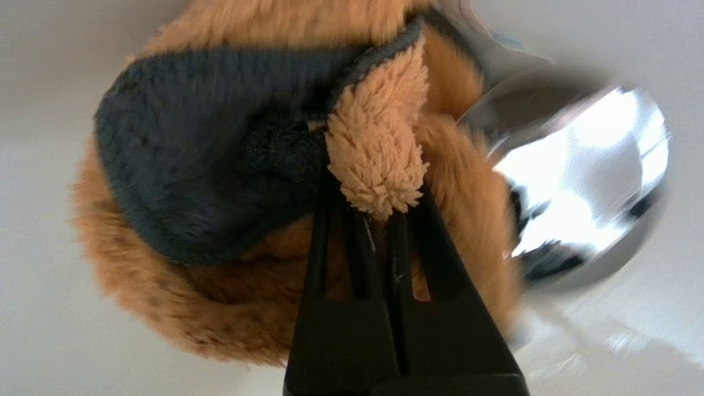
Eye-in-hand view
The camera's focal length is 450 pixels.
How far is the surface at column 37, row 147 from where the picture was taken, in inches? Close to 6.0 inches.
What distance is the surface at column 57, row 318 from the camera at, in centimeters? Its depth is about 16.0 centimeters.
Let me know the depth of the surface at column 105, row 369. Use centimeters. The camera is 16.3 centimeters from the surface at column 105, row 369.
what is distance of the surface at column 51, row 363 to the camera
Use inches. About 6.4 inches.
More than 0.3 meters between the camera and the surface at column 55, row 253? no
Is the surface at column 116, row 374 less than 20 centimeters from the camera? yes
